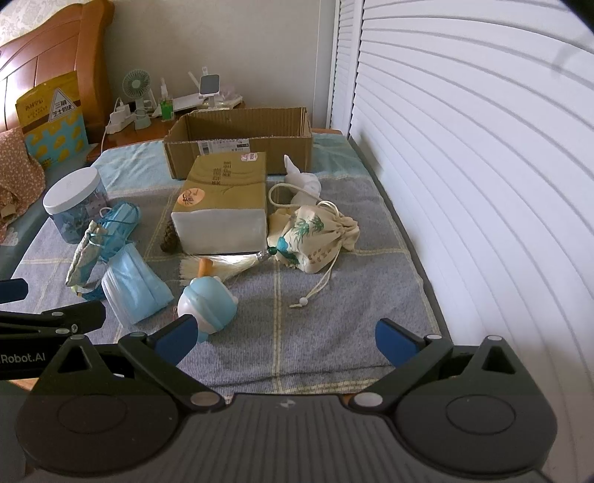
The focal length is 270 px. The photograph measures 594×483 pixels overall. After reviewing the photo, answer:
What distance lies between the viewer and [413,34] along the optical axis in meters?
0.242

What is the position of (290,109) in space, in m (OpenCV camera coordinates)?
(0.005, -0.262, 0.452)

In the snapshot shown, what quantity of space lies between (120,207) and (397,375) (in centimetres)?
34.7

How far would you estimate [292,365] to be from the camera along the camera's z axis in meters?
0.209

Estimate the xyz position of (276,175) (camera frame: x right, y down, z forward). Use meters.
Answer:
(-0.017, -0.121, 0.415)

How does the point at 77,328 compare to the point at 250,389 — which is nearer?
the point at 77,328

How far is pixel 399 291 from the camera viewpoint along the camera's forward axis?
0.858 feet

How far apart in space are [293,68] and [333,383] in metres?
1.057

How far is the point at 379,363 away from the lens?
207 mm

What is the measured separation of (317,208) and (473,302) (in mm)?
172

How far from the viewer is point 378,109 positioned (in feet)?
1.336

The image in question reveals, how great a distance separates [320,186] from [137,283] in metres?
0.265

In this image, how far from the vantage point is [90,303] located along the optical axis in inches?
5.49

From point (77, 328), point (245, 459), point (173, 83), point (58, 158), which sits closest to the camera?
point (245, 459)

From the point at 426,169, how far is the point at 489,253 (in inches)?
5.47

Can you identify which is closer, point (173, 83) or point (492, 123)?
point (492, 123)

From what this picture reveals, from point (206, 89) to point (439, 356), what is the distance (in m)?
0.918

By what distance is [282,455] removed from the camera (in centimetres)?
3.8

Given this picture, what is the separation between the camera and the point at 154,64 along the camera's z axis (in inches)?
31.62

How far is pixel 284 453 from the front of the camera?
0.127ft

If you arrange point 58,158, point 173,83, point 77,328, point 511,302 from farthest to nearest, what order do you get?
point 173,83
point 58,158
point 511,302
point 77,328

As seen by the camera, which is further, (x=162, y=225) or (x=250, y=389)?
(x=162, y=225)

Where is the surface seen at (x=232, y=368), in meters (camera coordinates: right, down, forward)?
(-0.044, 0.091, 0.207)
